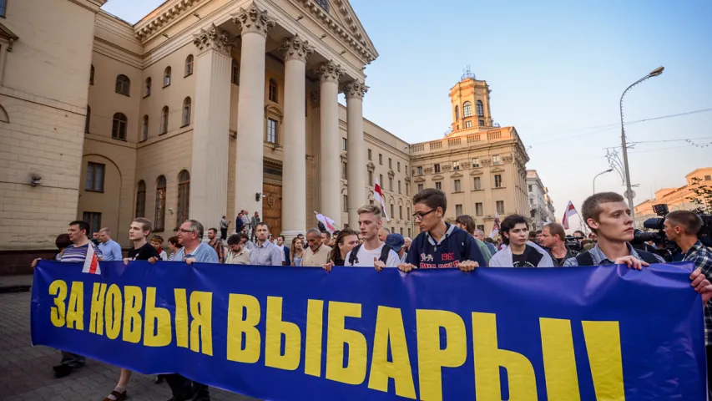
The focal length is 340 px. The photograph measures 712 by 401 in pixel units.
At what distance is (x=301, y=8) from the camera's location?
21.7 metres

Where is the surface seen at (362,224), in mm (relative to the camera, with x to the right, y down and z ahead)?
(76, 270, 3869)

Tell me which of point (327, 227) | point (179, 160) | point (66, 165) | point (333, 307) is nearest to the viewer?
point (333, 307)

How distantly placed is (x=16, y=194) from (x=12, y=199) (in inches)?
9.6

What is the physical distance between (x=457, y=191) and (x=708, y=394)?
47921 mm

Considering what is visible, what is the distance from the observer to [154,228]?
20.9 m

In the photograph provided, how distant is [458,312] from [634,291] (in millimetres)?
1160

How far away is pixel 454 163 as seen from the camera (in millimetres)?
48875

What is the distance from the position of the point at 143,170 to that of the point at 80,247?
20.1 meters

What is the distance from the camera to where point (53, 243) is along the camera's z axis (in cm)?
1577

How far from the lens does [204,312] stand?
148 inches

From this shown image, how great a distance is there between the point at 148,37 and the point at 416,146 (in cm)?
3713

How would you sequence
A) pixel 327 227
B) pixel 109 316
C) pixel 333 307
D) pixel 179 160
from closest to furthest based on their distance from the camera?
pixel 333 307, pixel 109 316, pixel 327 227, pixel 179 160

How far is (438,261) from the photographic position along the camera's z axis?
3.18m

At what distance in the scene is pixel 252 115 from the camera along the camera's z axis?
1795 cm

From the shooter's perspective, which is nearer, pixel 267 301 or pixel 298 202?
pixel 267 301

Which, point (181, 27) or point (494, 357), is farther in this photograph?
point (181, 27)

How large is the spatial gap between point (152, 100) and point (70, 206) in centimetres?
927

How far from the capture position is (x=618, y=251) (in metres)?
2.62

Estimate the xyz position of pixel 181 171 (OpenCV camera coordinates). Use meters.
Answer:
(-10.32, -1.70, 20.17)

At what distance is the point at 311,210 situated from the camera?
25875mm

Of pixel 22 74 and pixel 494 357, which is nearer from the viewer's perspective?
pixel 494 357

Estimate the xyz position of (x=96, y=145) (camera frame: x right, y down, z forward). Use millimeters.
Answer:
(-15909, -3351, 20891)
